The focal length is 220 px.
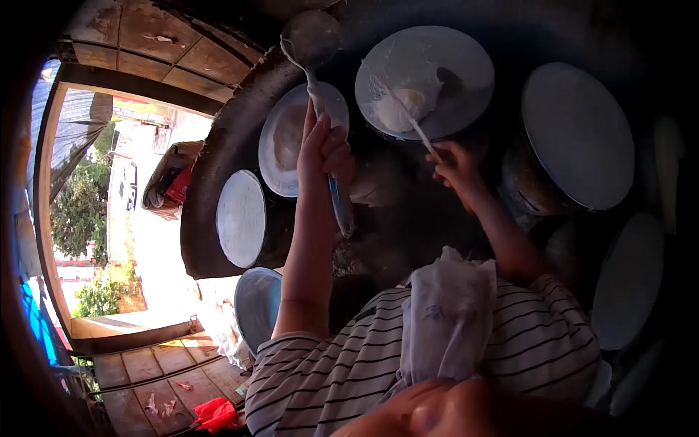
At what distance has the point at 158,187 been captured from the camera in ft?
4.159

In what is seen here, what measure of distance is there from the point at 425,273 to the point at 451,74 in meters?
0.471

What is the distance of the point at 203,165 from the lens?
836 millimetres

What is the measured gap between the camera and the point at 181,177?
144.2 centimetres

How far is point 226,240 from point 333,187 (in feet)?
2.417

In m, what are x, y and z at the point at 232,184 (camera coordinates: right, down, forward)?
(-0.498, -0.112, 0.821)

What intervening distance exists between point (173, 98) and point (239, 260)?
208.7 centimetres

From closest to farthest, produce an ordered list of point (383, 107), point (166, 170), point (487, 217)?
point (487, 217) → point (383, 107) → point (166, 170)

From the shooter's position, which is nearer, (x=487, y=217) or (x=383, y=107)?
(x=487, y=217)

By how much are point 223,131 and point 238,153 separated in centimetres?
17.8

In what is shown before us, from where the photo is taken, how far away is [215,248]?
3.293 feet

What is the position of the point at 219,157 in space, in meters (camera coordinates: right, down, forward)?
(-0.623, -0.250, 0.884)

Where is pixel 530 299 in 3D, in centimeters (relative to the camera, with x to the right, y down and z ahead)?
(21.1, 10.4, 18.9)

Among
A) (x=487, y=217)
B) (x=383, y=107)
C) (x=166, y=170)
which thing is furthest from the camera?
(x=166, y=170)

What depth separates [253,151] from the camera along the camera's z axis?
93.7cm

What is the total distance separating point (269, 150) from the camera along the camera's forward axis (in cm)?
69.9

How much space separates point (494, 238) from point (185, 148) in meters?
2.079

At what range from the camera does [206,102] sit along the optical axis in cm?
148.2

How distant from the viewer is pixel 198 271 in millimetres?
909

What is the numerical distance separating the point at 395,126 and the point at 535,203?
0.497 meters

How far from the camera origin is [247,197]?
750 millimetres
